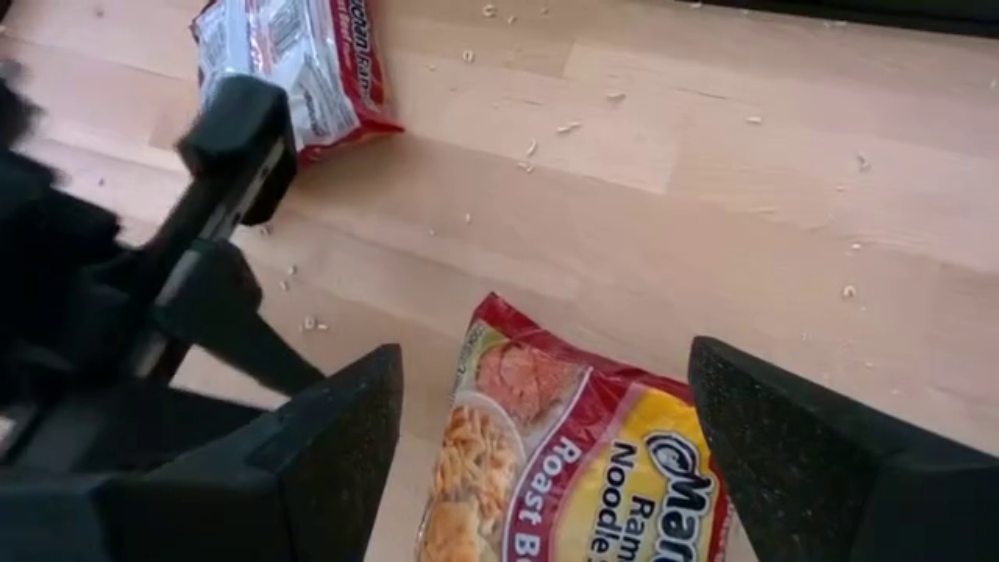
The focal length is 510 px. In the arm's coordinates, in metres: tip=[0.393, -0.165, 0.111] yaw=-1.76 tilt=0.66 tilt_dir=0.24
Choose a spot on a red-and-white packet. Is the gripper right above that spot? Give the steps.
Red-and-white packet: pixel (297, 63)
Where the gripper would land: (608, 386)
Error right in the picture: about -0.136 m
Error up in the picture: about 0.152 m
Picture right, in the arm's axes = (cos(yaw), sin(yaw)) = (cos(-1.76), sin(-1.76)) = (-0.188, -0.982)
Picture up, in the arm's axes = (-sin(yaw), cos(yaw)) = (0.982, -0.188)
Move = error right * picture right + error up * picture up = -0.136 * (-0.188, -0.982) + 0.152 * (0.982, -0.188) = (0.175, 0.105) m
Target = tip + move = (0.393, -0.165) + (0.175, 0.105) = (0.568, -0.060) m
Distance to move = sqrt(0.175^2 + 0.105^2) = 0.204 m
Lined up (within 0.02 m)? 0.204 >= 0.02, so no
